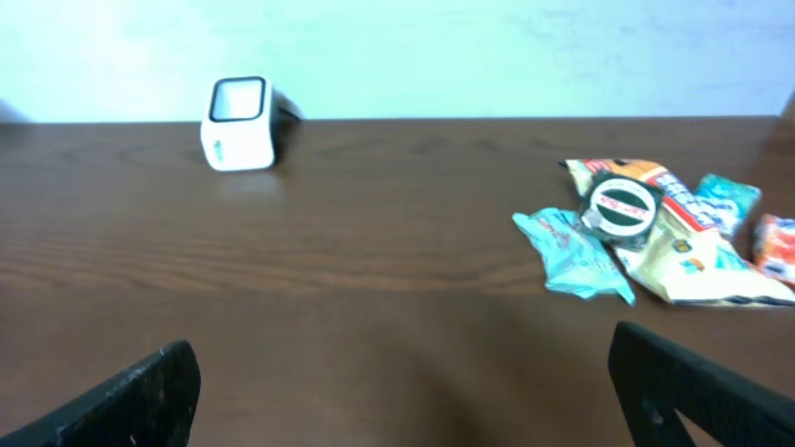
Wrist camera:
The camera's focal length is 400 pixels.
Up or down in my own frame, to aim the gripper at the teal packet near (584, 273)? Down.
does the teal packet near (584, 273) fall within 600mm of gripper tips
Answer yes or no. Yes.
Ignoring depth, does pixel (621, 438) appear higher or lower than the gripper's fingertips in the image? Lower.
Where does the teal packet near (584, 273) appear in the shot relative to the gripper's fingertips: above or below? Above.
